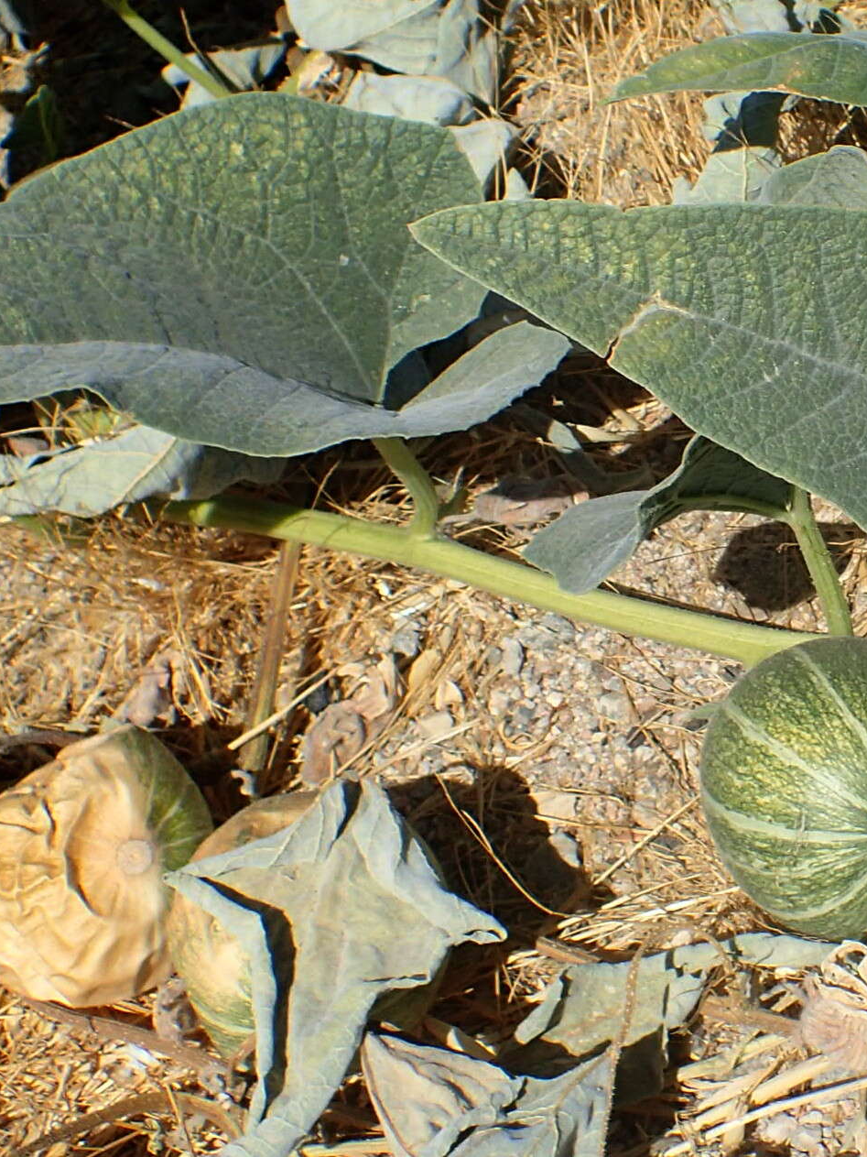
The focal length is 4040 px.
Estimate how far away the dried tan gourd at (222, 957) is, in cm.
103.9
